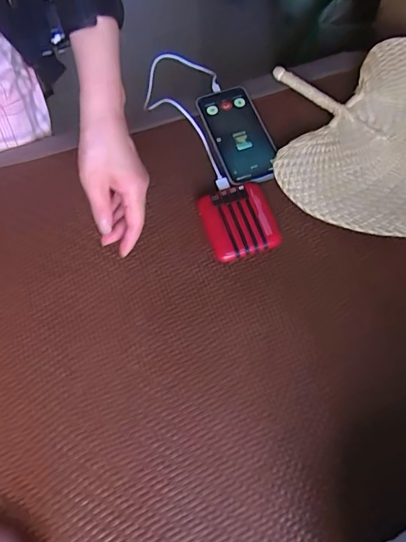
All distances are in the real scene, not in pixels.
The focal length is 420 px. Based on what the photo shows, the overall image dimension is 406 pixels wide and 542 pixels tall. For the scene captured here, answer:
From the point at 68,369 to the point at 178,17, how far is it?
2173 millimetres

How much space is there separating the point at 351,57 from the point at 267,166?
24.6 cm

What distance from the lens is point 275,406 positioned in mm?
451

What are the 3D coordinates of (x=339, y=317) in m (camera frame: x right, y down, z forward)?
(0.172, 0.059, 0.532)

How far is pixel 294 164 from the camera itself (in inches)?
21.68

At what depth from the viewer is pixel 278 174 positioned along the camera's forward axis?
543 millimetres

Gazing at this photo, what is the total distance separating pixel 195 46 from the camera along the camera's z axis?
2.129m

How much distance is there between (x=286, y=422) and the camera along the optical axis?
0.446 m

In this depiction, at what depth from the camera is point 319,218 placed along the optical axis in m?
0.526

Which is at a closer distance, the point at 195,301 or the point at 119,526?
the point at 119,526

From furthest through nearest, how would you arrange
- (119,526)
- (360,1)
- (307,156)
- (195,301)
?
1. (360,1)
2. (307,156)
3. (195,301)
4. (119,526)

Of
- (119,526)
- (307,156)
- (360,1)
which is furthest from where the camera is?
(360,1)

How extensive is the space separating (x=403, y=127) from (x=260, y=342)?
0.362m

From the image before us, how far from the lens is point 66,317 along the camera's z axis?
491mm

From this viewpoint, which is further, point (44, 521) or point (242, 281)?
point (242, 281)

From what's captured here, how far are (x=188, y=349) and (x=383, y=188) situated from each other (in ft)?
1.041

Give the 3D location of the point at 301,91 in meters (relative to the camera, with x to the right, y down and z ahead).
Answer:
(0.142, -0.258, 0.593)

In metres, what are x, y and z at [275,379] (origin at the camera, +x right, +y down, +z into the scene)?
(0.078, 0.117, 0.459)

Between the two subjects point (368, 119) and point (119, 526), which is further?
point (368, 119)

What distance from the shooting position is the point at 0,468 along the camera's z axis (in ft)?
1.405

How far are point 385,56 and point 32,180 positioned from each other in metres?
0.529

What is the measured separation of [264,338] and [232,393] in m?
0.071

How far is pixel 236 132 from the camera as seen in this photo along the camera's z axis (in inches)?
22.77
